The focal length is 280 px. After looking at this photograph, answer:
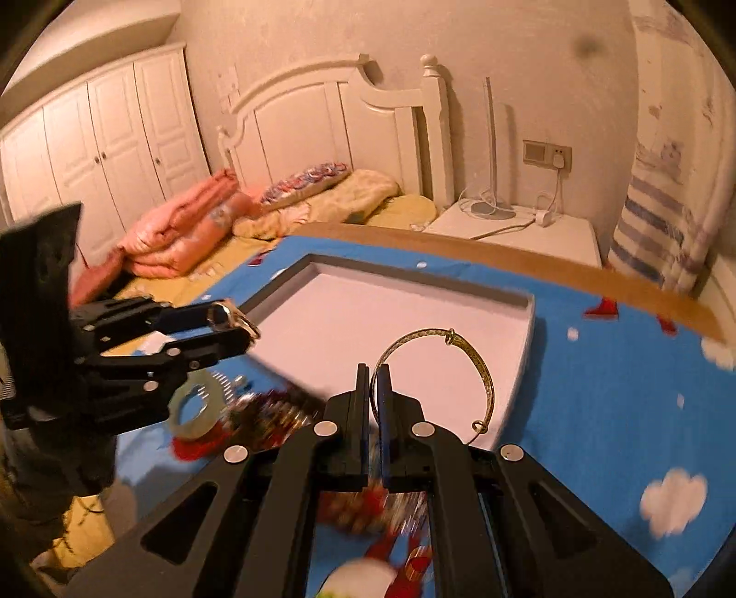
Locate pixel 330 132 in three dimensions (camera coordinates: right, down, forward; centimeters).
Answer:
(-17.6, -76.5, 109.3)

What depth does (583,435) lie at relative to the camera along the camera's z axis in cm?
15.3

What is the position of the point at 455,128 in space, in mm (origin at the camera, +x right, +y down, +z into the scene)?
(306, -632, 847)

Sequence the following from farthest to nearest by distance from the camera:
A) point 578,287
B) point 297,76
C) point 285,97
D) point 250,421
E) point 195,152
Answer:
point 195,152
point 285,97
point 297,76
point 578,287
point 250,421

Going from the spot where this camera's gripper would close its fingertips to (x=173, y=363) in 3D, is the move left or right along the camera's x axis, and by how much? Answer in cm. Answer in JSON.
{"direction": "left", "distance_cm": 10.0}

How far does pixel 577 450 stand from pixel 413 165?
1.058m

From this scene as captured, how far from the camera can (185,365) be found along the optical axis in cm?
12.3

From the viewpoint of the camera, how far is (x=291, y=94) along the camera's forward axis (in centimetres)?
104.3

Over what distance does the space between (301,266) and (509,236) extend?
0.586 meters

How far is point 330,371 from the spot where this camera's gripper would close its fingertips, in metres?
0.131

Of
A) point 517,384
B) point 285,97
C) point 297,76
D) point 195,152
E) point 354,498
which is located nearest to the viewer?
point 354,498

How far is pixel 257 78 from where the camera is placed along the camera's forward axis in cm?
113.7

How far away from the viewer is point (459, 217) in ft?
2.795

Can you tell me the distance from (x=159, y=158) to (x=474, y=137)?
2146 mm

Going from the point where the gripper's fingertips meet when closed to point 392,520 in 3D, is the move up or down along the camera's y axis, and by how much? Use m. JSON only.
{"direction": "down", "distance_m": 0.101}

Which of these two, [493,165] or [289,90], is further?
[289,90]

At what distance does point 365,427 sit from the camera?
8.5 cm

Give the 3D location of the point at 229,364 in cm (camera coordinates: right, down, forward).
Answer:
(-15.3, 6.6, 27.8)

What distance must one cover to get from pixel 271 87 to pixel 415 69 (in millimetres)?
763

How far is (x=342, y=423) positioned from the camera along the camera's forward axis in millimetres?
85

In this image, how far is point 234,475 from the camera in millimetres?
56

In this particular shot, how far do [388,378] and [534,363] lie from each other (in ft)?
0.574

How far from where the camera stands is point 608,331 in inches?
8.53

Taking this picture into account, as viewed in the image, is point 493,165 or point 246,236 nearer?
point 493,165

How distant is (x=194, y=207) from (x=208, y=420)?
1.064 metres

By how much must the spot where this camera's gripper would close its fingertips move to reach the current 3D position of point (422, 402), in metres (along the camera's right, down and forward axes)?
(0.040, 0.040, 0.082)

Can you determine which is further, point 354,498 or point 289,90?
point 289,90
